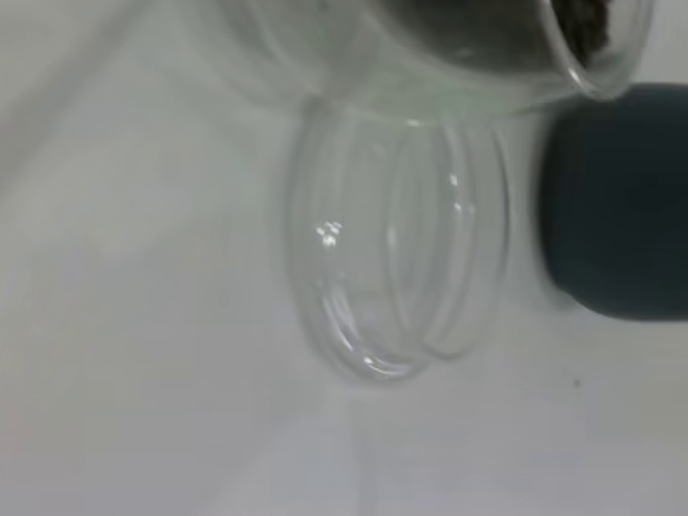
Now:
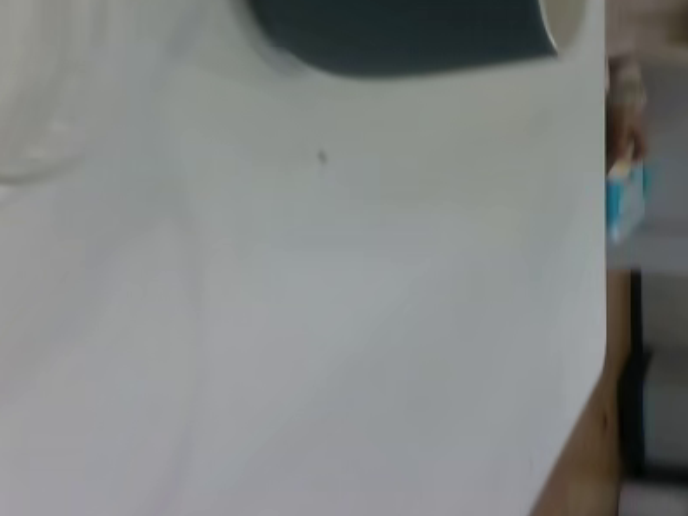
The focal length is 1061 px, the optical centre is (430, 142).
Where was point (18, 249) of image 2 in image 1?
[402, 419]
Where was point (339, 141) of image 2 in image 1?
[590, 374]
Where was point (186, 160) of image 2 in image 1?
[496, 371]
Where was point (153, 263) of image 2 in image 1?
[470, 449]
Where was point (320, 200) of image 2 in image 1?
[574, 422]
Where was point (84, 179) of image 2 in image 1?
[440, 374]
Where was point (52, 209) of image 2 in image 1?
[422, 393]
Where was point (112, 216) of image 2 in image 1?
[451, 406]
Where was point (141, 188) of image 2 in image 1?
[469, 388]
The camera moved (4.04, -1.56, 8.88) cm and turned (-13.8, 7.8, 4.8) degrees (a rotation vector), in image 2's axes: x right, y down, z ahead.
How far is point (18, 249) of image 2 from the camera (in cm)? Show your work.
Same point in image 1: (402, 419)
Lens distortion: small
With the camera's turn undone = (402, 419) rotated by (13.8, -7.8, -4.8) degrees = (271, 166)
Shift in x = 271 - 18 = 253 px
Pixels from centre = 271 - 430 = -159 px
Depth = (focal length * move right - pixels from centre * move ahead) / shift = (1061 * 4.04 - (-159) * 8.88) / 253 = (4286.44 - (-1411.92)) / 253 = 5698.36 / 253 = 22.5 cm
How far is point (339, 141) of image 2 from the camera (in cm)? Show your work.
Same point in image 1: (590, 374)
Lens distortion: small
With the camera's turn undone = (590, 374) rotated by (13.8, -7.8, -4.8) degrees = (450, 106)
Shift in x = 450 - 339 = 111 px
Pixels from centre = 450 - 430 = 20 px
Depth = (focal length * move right - pixels from centre * move ahead) / shift = (1061 * 4.04 - 20 * 8.88) / 111 = (4286.44 - 177.6) / 111 = 4108.84 / 111 = 37.0 cm
